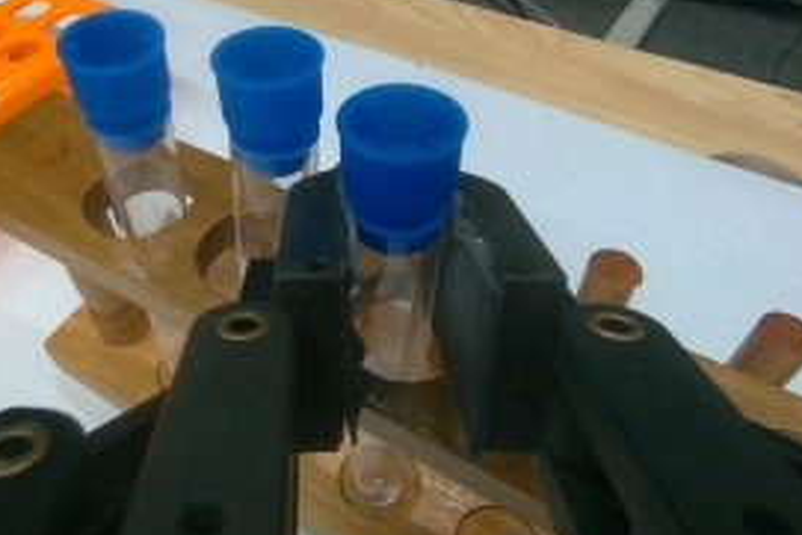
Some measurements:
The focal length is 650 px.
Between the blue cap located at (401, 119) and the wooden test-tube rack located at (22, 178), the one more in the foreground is the blue cap.
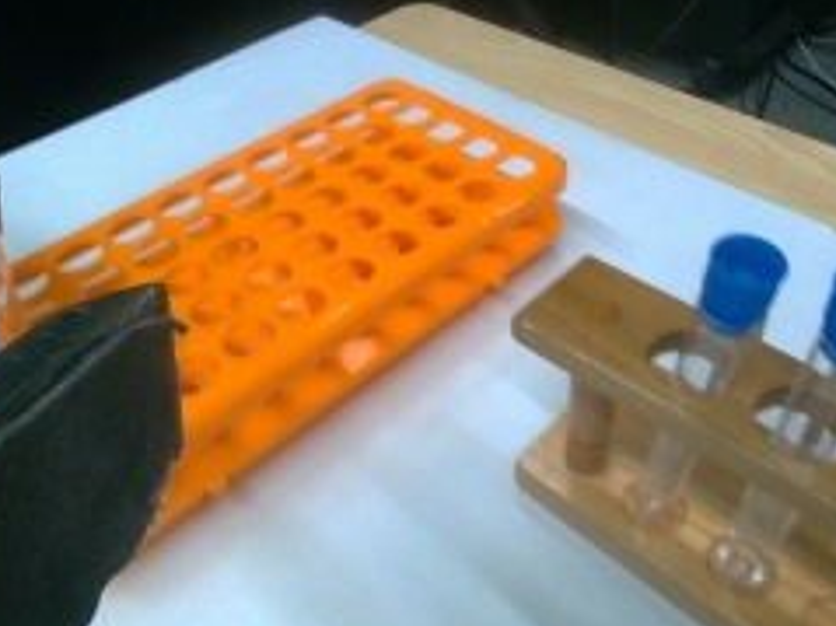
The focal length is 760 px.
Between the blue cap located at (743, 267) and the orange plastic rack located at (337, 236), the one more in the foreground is the blue cap.
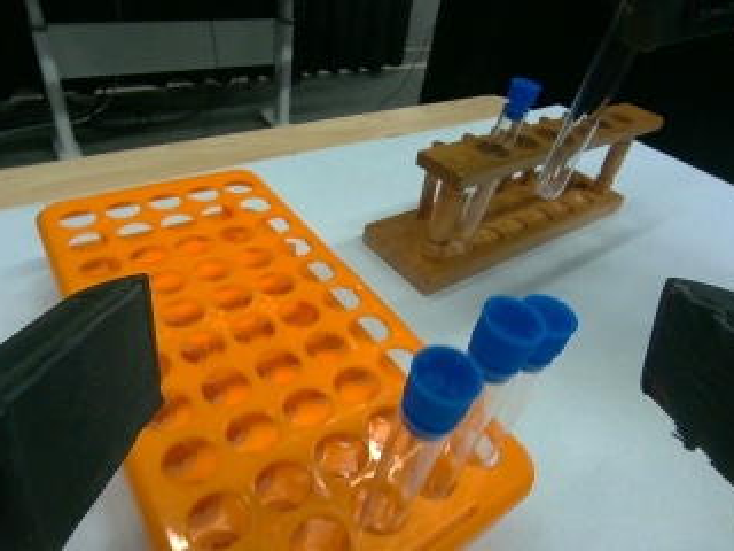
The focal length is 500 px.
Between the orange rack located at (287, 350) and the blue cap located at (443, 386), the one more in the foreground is the blue cap.
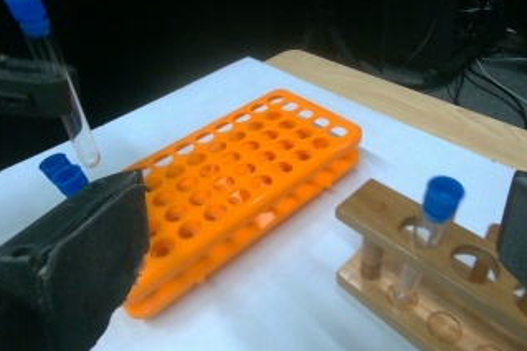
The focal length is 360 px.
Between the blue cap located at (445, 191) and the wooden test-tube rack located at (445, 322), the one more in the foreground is the blue cap.
